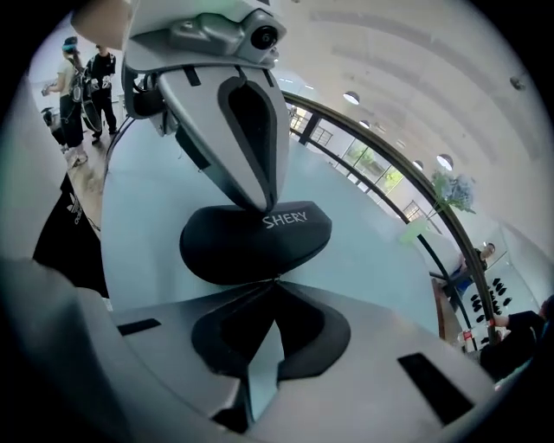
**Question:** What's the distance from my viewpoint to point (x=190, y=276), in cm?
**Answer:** 9.9 cm.

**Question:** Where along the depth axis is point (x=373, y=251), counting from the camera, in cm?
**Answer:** 24.9 cm.

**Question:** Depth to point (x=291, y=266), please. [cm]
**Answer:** 11.5 cm.

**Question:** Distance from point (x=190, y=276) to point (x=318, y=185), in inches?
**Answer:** 14.0 in.

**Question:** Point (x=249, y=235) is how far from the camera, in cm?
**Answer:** 11.1 cm.

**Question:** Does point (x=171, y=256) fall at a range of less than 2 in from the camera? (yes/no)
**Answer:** No.

